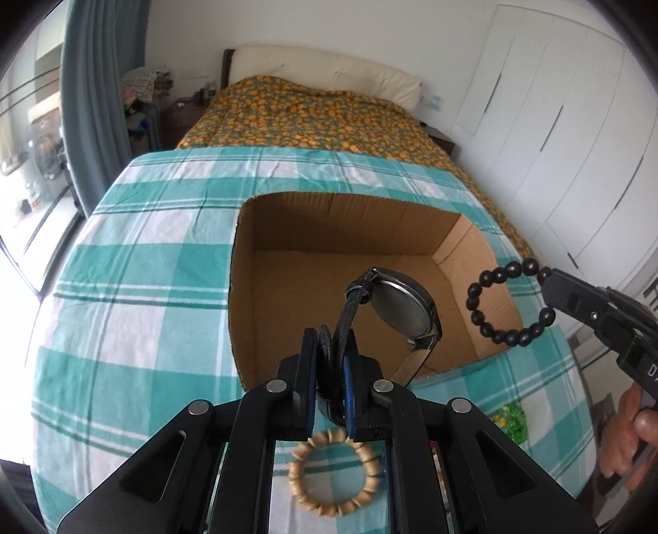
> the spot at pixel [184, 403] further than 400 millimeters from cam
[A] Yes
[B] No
[B] No
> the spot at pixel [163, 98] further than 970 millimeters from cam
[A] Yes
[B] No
[A] Yes
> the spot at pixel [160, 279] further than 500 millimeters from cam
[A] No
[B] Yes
[A] No
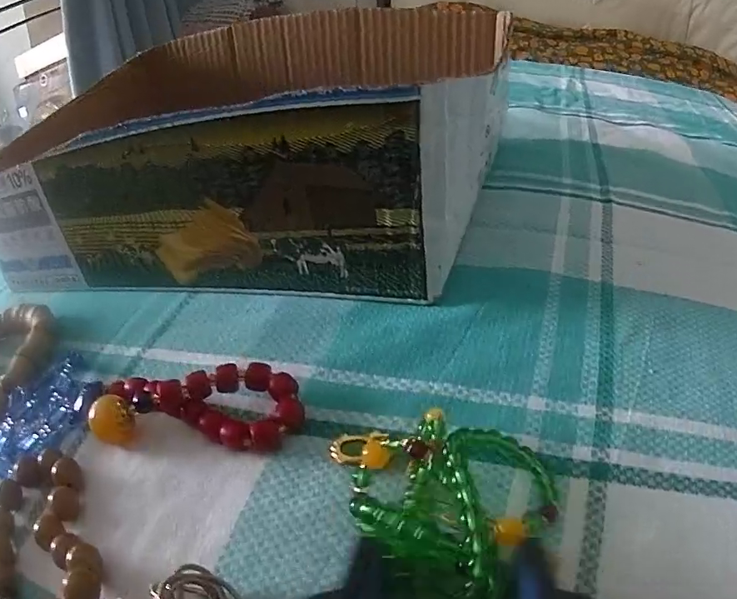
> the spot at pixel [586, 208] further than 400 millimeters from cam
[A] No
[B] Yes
[A] No
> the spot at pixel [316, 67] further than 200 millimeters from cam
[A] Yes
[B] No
[A] Yes
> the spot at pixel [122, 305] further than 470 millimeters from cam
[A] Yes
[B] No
[B] No
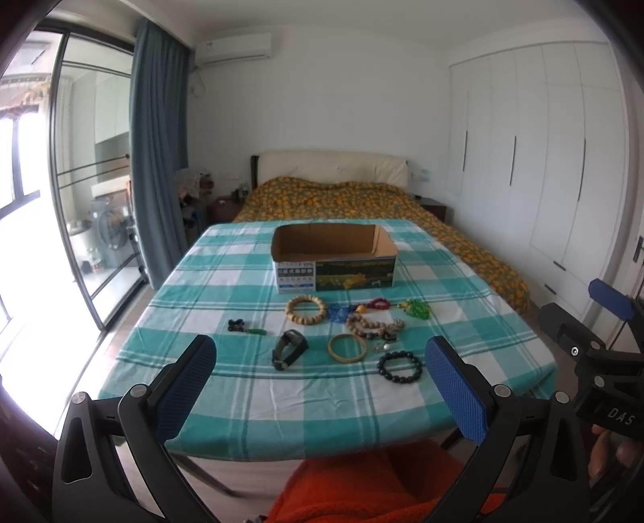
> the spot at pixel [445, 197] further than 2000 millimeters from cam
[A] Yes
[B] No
[A] Yes
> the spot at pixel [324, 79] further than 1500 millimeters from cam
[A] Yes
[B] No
[A] Yes
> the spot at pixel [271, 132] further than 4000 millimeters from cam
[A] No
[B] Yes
[A] No
